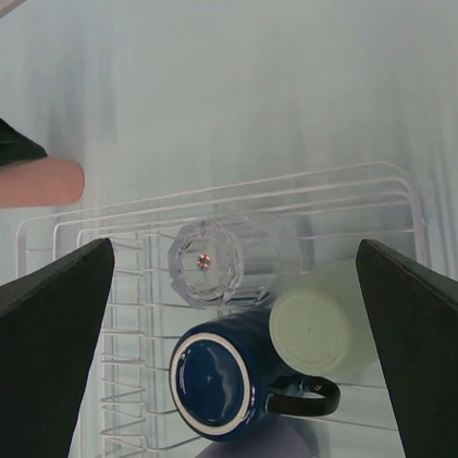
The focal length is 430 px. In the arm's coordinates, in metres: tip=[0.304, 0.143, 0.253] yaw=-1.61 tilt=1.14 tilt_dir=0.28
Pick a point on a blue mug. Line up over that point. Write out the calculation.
Blue mug: at (231, 381)
Going straight down, the gripper lands at: (406, 256)
Gap right in the picture ≈ -0.097 m
Gap up in the picture ≈ -0.085 m
Picture right, in the arm's axes = (cos(yaw), sin(yaw)) = (cos(-1.61), sin(-1.61)) = (-0.039, -0.999)
Picture up, in the arm's axes = (-sin(yaw), cos(yaw)) = (0.999, -0.039)
Move = gap right × picture right + gap up × picture up = -0.097 × (-0.039, -0.999) + (-0.085) × (0.999, -0.039) = (-0.081, 0.100) m
New position = tip + move = (0.304, 0.143) + (-0.081, 0.100) = (0.223, 0.243) m
Distance to move = √((-0.081)² + 0.100²) = 0.129 m
Lined up to begin with (within 0.02 m)? 0.129 ≥ 0.02, so no
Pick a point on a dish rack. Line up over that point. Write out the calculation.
Dish rack: at (337, 207)
Going straight down, the gripper lands at: (406, 256)
Gap right in the picture ≈ -0.054 m
Gap up in the picture ≈ 0.045 m
Picture right, in the arm's axes = (cos(yaw), sin(yaw)) = (cos(-1.61), sin(-1.61)) = (-0.039, -0.999)
Picture up, in the arm's axes = (-sin(yaw), cos(yaw)) = (0.999, -0.039)
Move = gap right × picture right + gap up × picture up = -0.054 × (-0.039, -0.999) + 0.045 × (0.999, -0.039) = (0.047, 0.052) m
New position = tip + move = (0.304, 0.143) + (0.047, 0.052) = (0.351, 0.195) m
Distance to move = √(0.047² + 0.052²) = 0.070 m
Lined up to begin with (within 0.02 m)? 0.070 ≥ 0.02, so no
